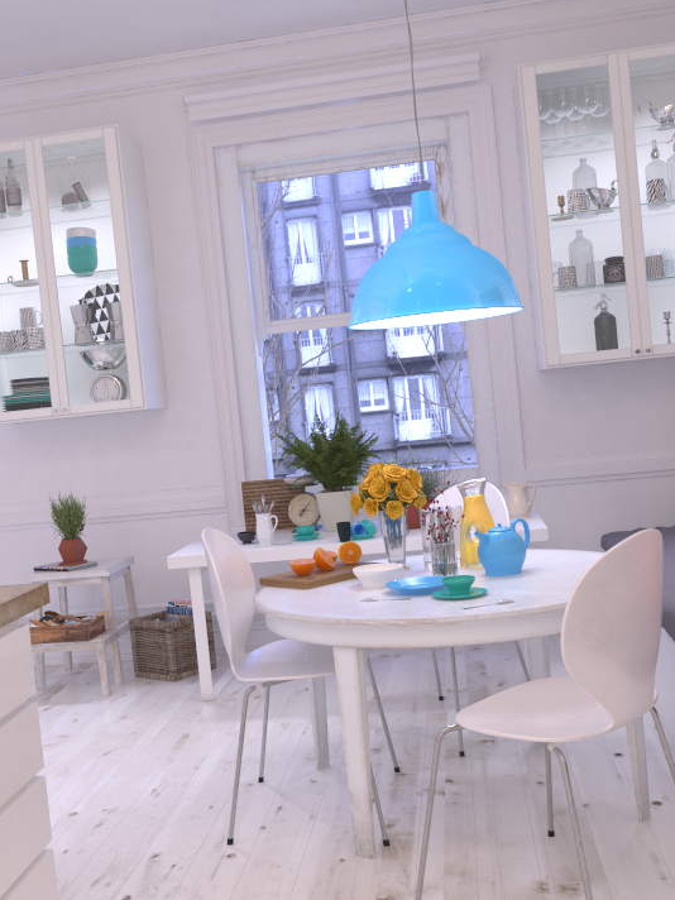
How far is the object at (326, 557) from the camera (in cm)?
354.9
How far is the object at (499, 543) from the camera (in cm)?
327.8
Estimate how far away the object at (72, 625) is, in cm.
499.6
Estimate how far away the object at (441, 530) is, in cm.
327.8
